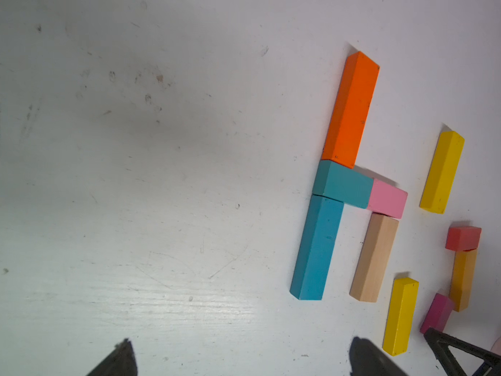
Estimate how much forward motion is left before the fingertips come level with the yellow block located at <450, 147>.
231 mm
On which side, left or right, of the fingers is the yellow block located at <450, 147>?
right
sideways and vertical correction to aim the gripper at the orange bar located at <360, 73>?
98 mm right and 95 mm up
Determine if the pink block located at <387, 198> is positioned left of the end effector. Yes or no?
no
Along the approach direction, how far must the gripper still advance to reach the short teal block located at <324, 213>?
132 mm
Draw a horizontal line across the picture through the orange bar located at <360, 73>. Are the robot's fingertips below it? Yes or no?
yes
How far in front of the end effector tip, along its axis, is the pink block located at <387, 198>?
169 mm
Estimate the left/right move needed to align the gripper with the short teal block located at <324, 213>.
69 mm right
